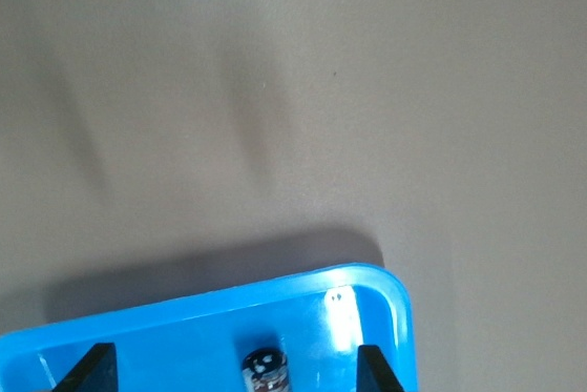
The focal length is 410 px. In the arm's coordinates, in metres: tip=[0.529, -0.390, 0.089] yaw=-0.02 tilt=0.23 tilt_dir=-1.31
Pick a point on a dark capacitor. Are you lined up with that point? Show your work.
Dark capacitor: at (269, 387)
Spot straight below the gripper: (235, 285)
Error right in the picture: about 0.018 m
Error up in the picture: about -0.072 m
Picture right, in the arm's axes = (cos(yaw), sin(yaw)) = (cos(-0.02), sin(-0.02)) = (1.000, -0.020)
Picture up, in the arm's axes = (-sin(yaw), cos(yaw)) = (0.020, 1.000)
Move = error right * picture right + error up * picture up = 0.018 * (1.000, -0.020) + (-0.072) * (0.020, 1.000) = (0.017, -0.072) m
Target = tip + move = (0.529, -0.390) + (0.017, -0.072) = (0.546, -0.462) m
Distance to move = sqrt(0.017^2 + (-0.072)^2) = 0.074 m
Lined up (within 0.02 m)? 0.074 >= 0.02, so no
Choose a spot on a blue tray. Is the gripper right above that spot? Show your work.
Blue tray: at (166, 339)
Spot straight below the gripper: (235, 285)
Error right in the picture: about -0.048 m
Error up in the picture: about -0.054 m
Picture right, in the arm's axes = (cos(yaw), sin(yaw)) = (cos(-0.02), sin(-0.02)) = (1.000, -0.020)
Picture up, in the arm's axes = (-sin(yaw), cos(yaw)) = (0.020, 1.000)
Move = error right * picture right + error up * picture up = -0.048 * (1.000, -0.020) + (-0.054) * (0.020, 1.000) = (-0.049, -0.053) m
Target = tip + move = (0.529, -0.390) + (-0.049, -0.053) = (0.480, -0.443) m
Distance to move = sqrt((-0.049)^2 + (-0.053)^2) = 0.072 m
Lined up (within 0.02 m)? 0.072 >= 0.02, so no
